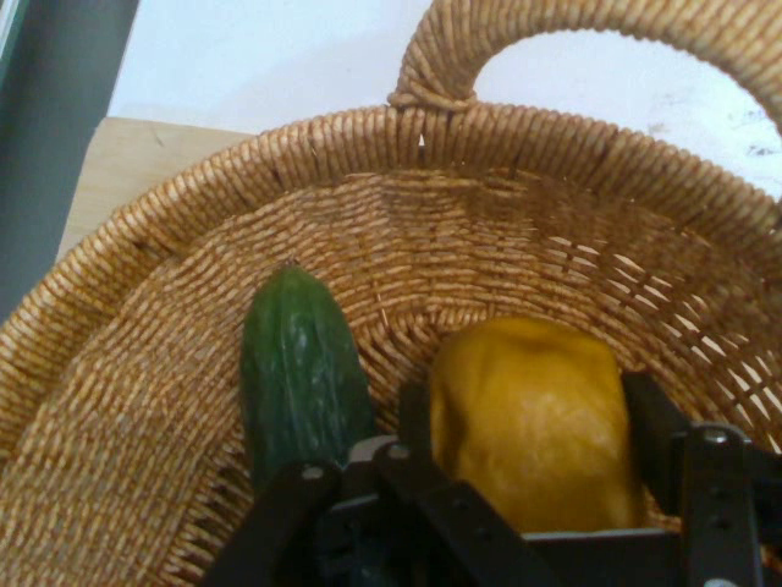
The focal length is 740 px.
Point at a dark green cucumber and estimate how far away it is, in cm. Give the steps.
Position in the image: (306, 396)
Edges: (240, 385), (358, 363)
Size in the image = sqrt((358 - 240)**2 + (385 - 363)**2) = 120 px
Actual size ~ 3.5 cm
Depth = focal length * actual size / size in the image = 740 * 3.5 / 120 = 21.6 cm
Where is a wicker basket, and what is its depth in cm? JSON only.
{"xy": [582, 223], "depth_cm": 20.6}
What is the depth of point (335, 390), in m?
0.207
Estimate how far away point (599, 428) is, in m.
0.175
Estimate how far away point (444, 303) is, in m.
0.238
